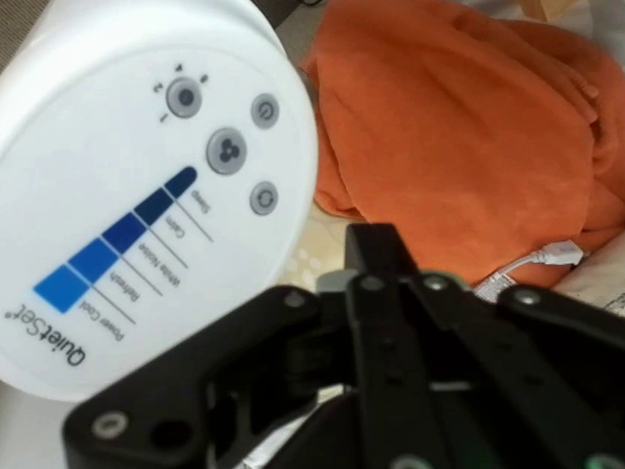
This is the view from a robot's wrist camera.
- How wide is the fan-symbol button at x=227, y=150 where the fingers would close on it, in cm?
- 1.4 cm.
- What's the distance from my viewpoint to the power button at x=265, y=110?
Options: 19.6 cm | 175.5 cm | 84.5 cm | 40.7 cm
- 19.6 cm
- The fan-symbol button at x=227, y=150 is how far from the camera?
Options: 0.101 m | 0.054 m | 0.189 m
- 0.189 m
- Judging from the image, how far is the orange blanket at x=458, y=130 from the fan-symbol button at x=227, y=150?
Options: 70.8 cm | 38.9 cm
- 38.9 cm
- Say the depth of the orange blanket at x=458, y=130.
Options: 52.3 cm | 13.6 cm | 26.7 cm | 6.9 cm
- 52.3 cm
